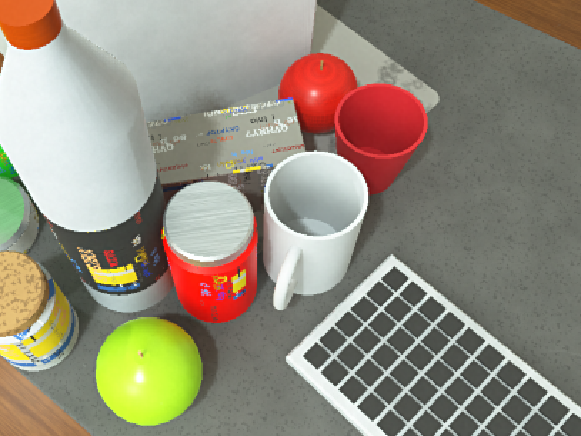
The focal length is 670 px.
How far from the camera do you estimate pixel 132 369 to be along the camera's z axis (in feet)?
1.53

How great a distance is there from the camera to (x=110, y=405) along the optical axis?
18.87 inches

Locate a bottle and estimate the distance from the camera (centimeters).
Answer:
(82, 149), 35.9 centimeters

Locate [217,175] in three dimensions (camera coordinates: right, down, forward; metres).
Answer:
(-0.061, -0.035, 0.552)

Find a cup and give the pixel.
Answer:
[379,132]

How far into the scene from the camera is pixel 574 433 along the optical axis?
0.53 m

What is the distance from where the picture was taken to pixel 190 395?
0.49 m

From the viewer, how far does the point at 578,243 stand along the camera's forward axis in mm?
620

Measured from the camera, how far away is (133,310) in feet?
1.85

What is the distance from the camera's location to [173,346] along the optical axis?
48.2cm

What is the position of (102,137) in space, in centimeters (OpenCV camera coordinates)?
(-10.5, -4.5, 36.3)

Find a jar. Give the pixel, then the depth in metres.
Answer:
(211, 250), 0.457 metres

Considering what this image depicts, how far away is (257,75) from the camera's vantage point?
0.66 m
